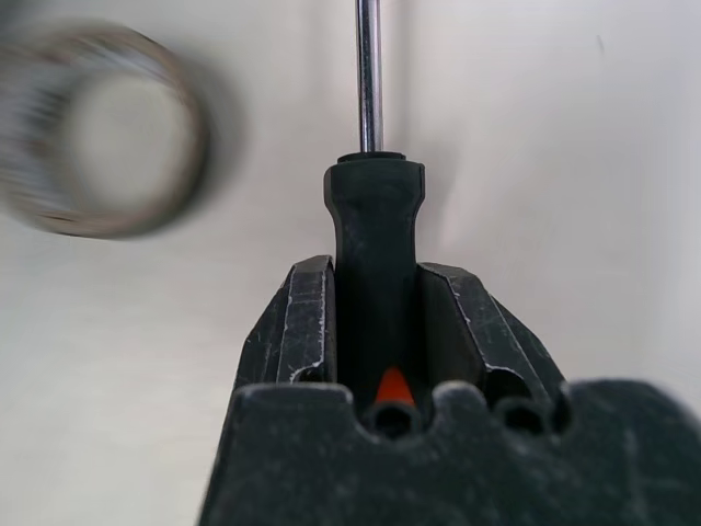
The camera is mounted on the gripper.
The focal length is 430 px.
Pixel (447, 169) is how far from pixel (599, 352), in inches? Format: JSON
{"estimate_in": 2.4}
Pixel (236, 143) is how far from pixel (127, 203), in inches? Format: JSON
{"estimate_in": 1.2}
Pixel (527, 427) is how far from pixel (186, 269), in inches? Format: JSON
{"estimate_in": 3.3}
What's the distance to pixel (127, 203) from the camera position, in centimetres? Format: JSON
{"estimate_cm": 10.7}
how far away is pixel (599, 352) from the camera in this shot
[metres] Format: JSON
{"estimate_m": 0.108}
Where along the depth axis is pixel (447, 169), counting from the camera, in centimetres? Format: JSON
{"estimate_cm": 10.6}
